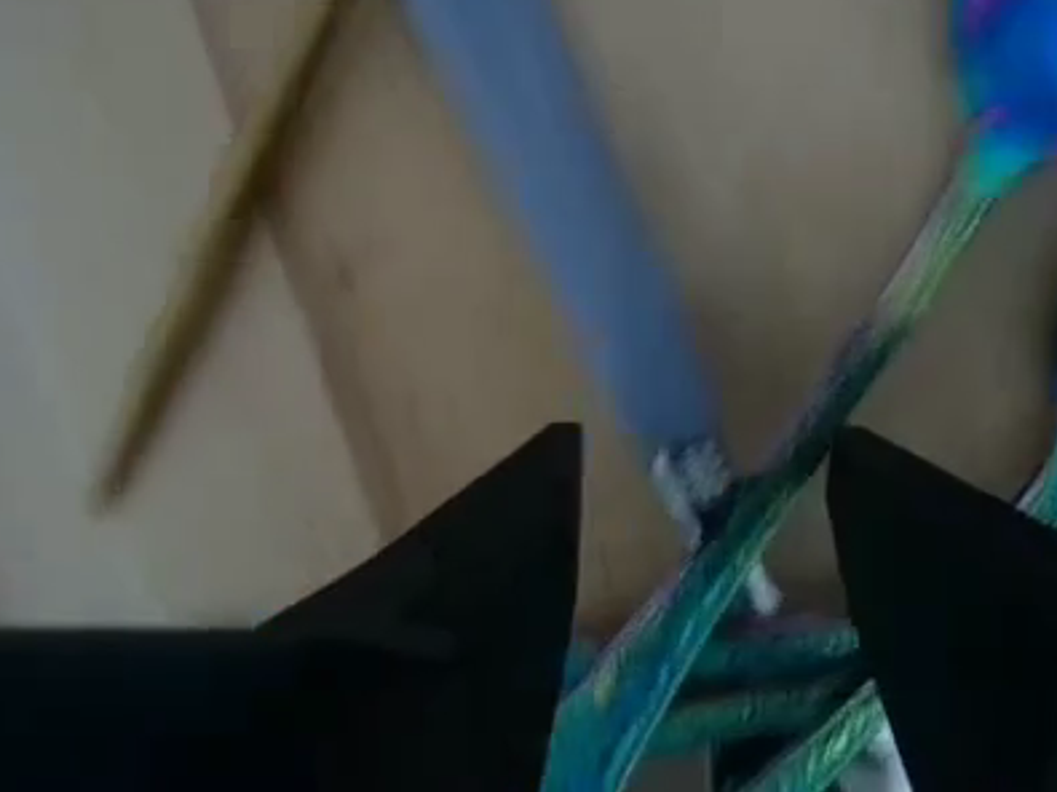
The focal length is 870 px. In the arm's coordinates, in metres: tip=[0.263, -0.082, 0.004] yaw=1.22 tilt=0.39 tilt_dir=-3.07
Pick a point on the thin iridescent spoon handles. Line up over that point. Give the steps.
Thin iridescent spoon handles: pixel (691, 592)
Going straight down, the gripper lands at: (729, 460)
Offset right in the image: about -0.005 m
Offset up in the image: about -0.019 m
Image right, in the arm's axes = (cos(yaw), sin(yaw)) = (cos(1.22), sin(1.22)) = (0.344, 0.939)
Image up, in the arm's axes = (-sin(yaw), cos(yaw)) = (-0.939, 0.344)
Move = offset right * image right + offset up * image up = -0.005 * (0.344, 0.939) + (-0.019) * (-0.939, 0.344) = (0.016, -0.011) m
Goal = tip + move = (0.263, -0.082) + (0.016, -0.011) = (0.279, -0.093) m
Length of the move = sqrt(0.016^2 + (-0.011)^2) = 0.019 m
Lined up already (within 0.02 m)? 0.019 < 0.02, so yes
